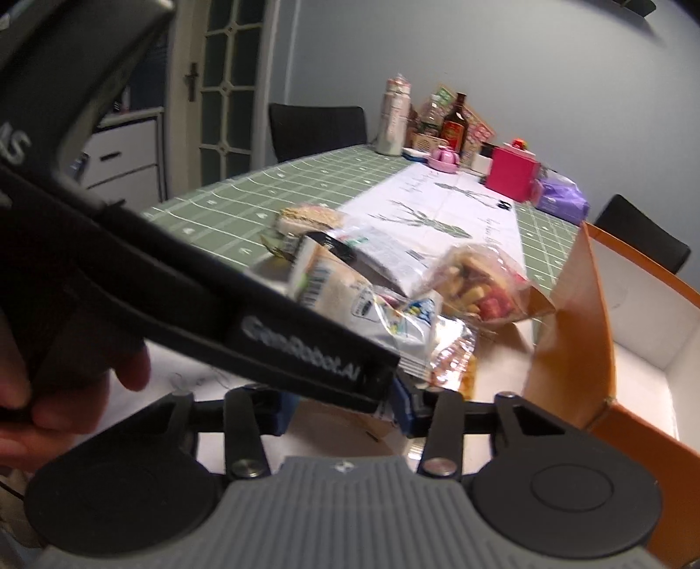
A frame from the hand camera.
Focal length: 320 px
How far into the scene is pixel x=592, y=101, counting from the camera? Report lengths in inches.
That's 27.4 in.
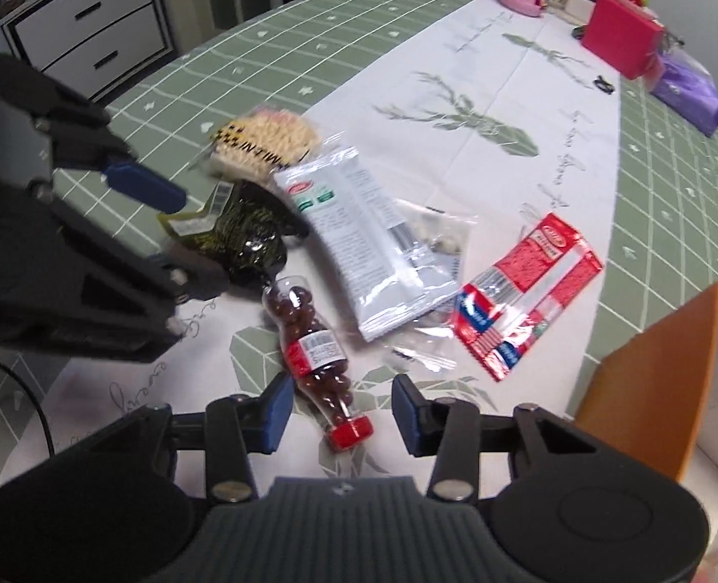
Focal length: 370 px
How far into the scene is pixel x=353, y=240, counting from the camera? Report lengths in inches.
That's 8.7 in.
